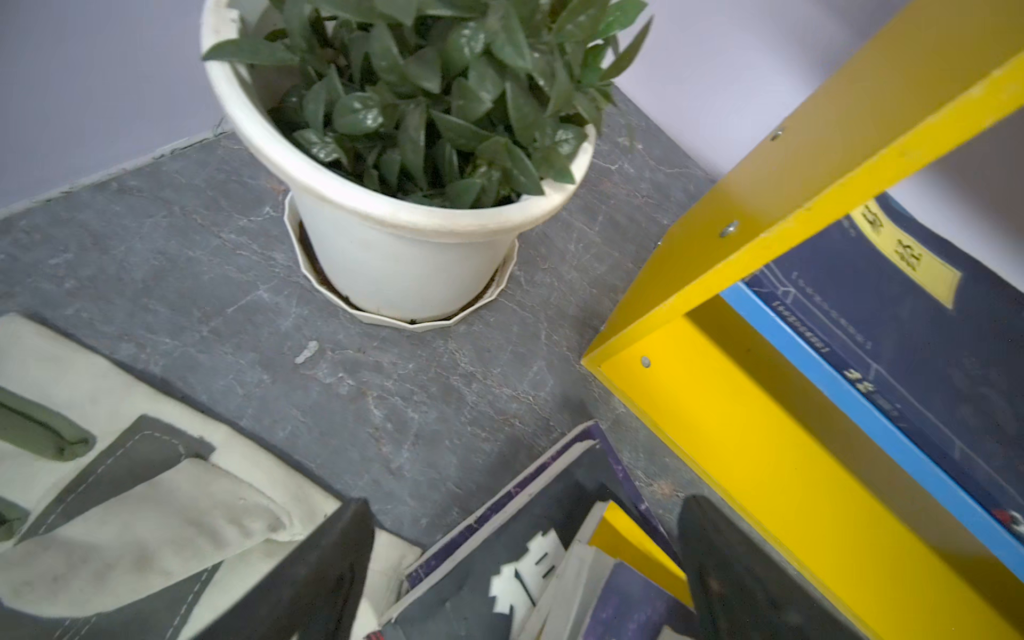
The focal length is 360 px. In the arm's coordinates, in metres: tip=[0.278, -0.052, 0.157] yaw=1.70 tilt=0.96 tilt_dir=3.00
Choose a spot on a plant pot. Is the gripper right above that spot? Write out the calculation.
Plant pot: pixel (410, 258)
Spot straight below the gripper: (426, 510)
Gap right in the picture ≈ -0.032 m
Gap up in the picture ≈ 0.105 m
Picture right, in the arm's axes = (cos(yaw), sin(yaw)) = (cos(1.70), sin(1.70)) = (-0.129, 0.992)
Picture up, in the arm's axes = (-sin(yaw), cos(yaw)) = (-0.992, -0.129)
Move = gap right · picture right + gap up · picture up = -0.032 · (-0.129, 0.992) + 0.105 · (-0.992, -0.129) = (-0.100, -0.045) m
Target = tip + move = (0.278, -0.052) + (-0.100, -0.045) = (0.178, -0.097) m
Length of the move = √((-0.100)² + (-0.045)²) = 0.110 m
Lined up (within 0.02 m)? 0.110 ≥ 0.02, so no
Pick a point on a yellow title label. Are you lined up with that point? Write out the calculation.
Yellow title label: pixel (919, 263)
Spot straight below the gripper: (426, 510)
Gap right in the picture ≈ 0.245 m
Gap up in the picture ≈ 0.119 m
Picture right, in the arm's axes = (cos(yaw), sin(yaw)) = (cos(1.70), sin(1.70)) = (-0.129, 0.992)
Picture up, in the arm's axes = (-sin(yaw), cos(yaw)) = (-0.992, -0.129)
Move = gap right · picture right + gap up · picture up = 0.245 · (-0.129, 0.992) + 0.119 · (-0.992, -0.129) = (-0.150, 0.228) m
Target = tip + move = (0.278, -0.052) + (-0.150, 0.228) = (0.128, 0.176) m
Length of the move = √((-0.150)² + 0.228²) = 0.273 m
Lined up (within 0.02 m)? 0.273 ≥ 0.02, so no
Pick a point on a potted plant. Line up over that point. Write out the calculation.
Potted plant: pixel (410, 163)
Spot straight below the gripper: (426, 510)
Gap right in the picture ≈ -0.038 m
Gap up in the picture ≈ 0.117 m
Picture right, in the arm's axes = (cos(yaw), sin(yaw)) = (cos(1.70), sin(1.70)) = (-0.129, 0.992)
Picture up, in the arm's axes = (-sin(yaw), cos(yaw)) = (-0.992, -0.129)
Move = gap right · picture right + gap up · picture up = -0.038 · (-0.129, 0.992) + 0.117 · (-0.992, -0.129) = (-0.111, -0.053) m
Target = tip + move = (0.278, -0.052) + (-0.111, -0.053) = (0.167, -0.105) m
Length of the move = √((-0.111)² + (-0.053)²) = 0.123 m
Lined up before the move (within 0.02 m)? 0.123 ≥ 0.02, so no
